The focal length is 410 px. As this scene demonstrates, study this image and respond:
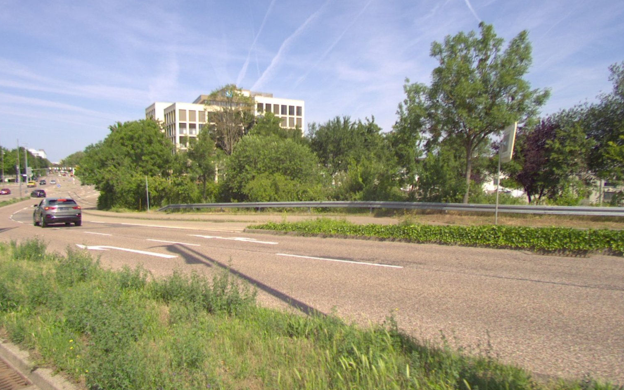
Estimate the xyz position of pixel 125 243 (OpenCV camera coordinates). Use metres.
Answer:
(-6.16, 1.56, 13.22)

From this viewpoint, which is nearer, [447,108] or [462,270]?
[462,270]

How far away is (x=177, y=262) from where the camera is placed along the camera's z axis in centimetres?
870

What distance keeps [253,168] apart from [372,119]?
66.9 ft

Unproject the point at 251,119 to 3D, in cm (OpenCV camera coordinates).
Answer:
(-934, -1129, 6314)

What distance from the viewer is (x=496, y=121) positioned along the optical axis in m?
16.3

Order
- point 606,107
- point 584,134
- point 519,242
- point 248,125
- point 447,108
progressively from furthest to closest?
point 248,125
point 606,107
point 584,134
point 447,108
point 519,242

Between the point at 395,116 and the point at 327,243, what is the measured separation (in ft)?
59.4

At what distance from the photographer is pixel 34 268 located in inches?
294

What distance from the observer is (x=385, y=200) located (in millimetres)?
23264

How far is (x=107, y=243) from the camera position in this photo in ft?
44.0

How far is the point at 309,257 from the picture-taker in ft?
30.3

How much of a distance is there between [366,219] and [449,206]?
4165 mm

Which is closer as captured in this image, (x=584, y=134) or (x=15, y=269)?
(x=15, y=269)

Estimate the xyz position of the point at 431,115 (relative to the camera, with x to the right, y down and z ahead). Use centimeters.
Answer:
(533, -346, 1888)

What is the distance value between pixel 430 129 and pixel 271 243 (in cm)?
1203

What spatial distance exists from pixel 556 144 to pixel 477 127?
67.7ft

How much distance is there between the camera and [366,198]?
76.8 ft

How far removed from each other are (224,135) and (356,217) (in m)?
41.5

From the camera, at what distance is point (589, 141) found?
35.1m

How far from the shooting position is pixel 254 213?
27.4m

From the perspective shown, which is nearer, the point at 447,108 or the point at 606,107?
the point at 447,108

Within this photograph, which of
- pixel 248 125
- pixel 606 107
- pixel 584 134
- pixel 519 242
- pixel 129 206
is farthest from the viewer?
pixel 248 125
